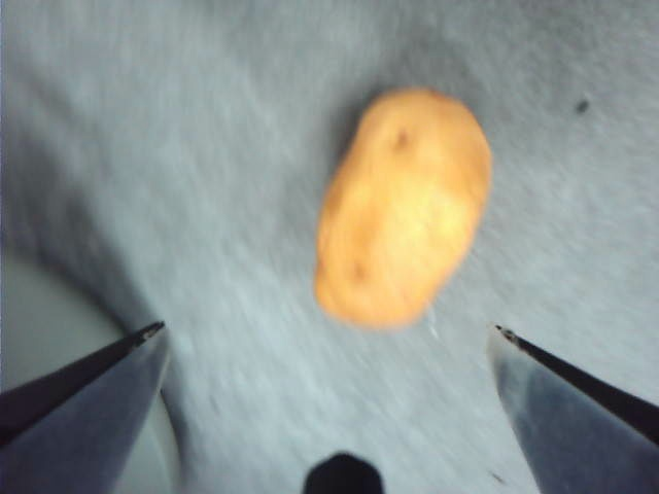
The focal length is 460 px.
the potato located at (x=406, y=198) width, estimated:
0.057 m
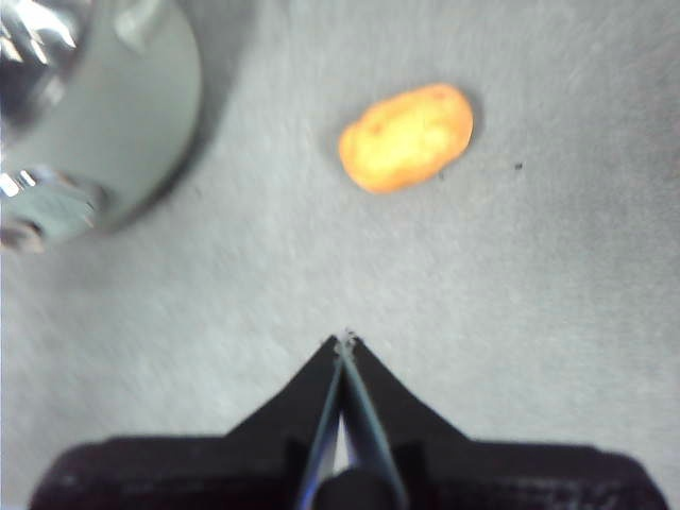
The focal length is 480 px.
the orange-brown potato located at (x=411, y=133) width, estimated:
0.058 m
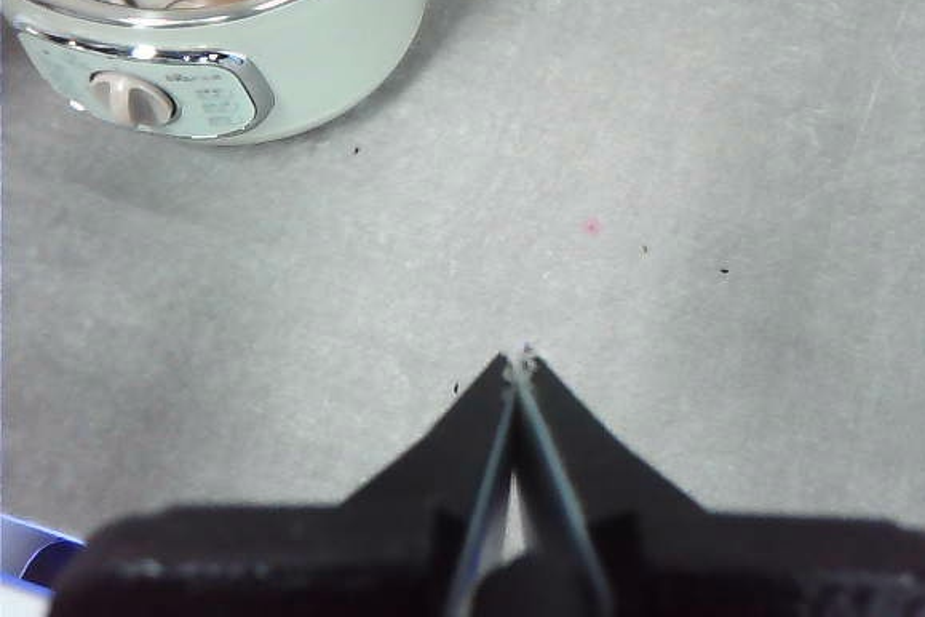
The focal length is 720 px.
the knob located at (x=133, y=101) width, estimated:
0.025 m
